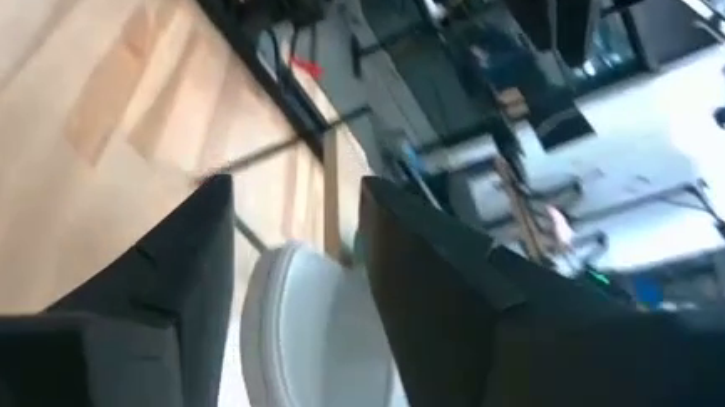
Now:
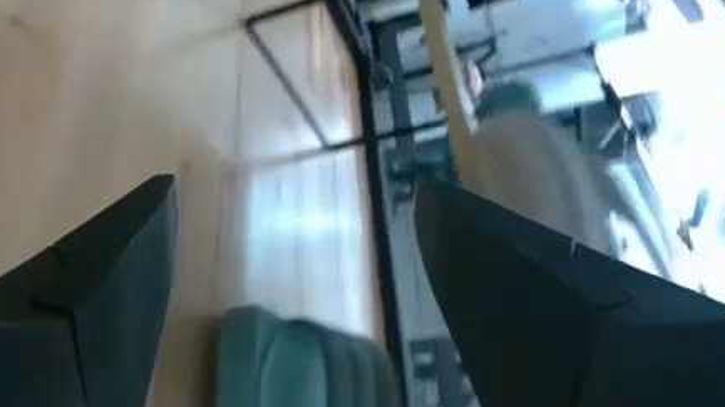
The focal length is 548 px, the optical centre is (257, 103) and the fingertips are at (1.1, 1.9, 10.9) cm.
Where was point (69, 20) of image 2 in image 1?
[0, 187]
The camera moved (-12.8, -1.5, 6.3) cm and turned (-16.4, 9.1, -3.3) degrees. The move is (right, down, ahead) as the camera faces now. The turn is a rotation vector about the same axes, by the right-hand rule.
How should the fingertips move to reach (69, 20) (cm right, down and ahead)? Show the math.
In image 1: (0, 187)
Lens distortion: small
Corrected for the turn = (0, 187) rotated by (16.4, -9.1, 3.3) degrees = (-117, 10)
Disparity in x = -117 - 69 = -186 px
Pixels from centre = -117 - 257 = -374 px
Depth = (focal length × move right - pixels from centre × move ahead) / disparity = (548 × (-12.8) - (-374) × 6.3) / (-186) = (-7014.4 - (-2356.2)) / (-186) = -4658.2 / (-186) = 25.0 cm
Right of the camera = (x - centre x) × depth / focal length = (69 - 257) × 25.0 / 548 = -8.6 cm
Down from the camera = (y - centre y) × depth / focal length = (20 - 103) × 25.0 / 548 = -3.8 cm
Offset = (right, down, depth) - fingertips = (-8.6, -3.8, 25.0) - (1.1, 1.9, 10.9) = (-9.7, -5.7, 14.1) cm
Would closing now pinch that exact spot? no
